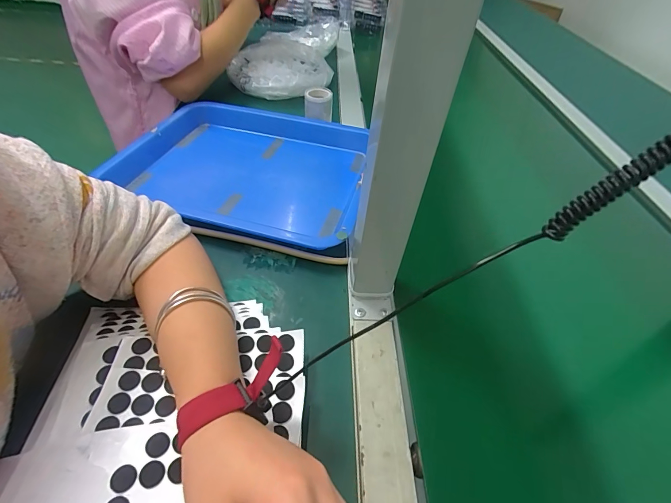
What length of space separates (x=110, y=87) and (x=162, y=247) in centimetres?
50.3

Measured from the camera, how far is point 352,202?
0.443 m

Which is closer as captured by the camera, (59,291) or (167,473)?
(167,473)

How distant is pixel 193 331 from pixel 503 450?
0.597 metres

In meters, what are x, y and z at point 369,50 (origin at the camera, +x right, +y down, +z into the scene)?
(0.099, -0.589, 1.011)

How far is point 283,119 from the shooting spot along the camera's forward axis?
0.545 metres

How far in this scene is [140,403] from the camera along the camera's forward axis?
25.4 cm

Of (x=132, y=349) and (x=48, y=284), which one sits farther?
(x=132, y=349)

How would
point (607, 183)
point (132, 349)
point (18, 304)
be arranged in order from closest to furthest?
1. point (607, 183)
2. point (18, 304)
3. point (132, 349)

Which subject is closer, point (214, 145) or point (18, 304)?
point (18, 304)

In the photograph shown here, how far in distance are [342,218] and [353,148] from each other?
155 mm

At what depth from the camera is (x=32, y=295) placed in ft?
0.833

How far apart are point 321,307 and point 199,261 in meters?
0.122

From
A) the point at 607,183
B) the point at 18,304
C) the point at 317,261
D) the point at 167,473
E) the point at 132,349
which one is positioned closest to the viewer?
the point at 607,183

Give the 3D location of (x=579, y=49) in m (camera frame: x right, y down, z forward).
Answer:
(0.872, -0.721, 1.232)

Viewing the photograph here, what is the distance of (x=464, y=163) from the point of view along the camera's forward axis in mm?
886

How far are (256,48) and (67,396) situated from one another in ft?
2.268

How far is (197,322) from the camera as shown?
9.84 inches

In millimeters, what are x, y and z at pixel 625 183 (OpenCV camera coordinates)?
(100, -23, 119)

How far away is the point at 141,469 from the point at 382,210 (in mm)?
474

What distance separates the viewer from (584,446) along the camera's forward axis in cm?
52.3

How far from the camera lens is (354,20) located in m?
1.007

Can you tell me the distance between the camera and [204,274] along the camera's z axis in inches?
11.99
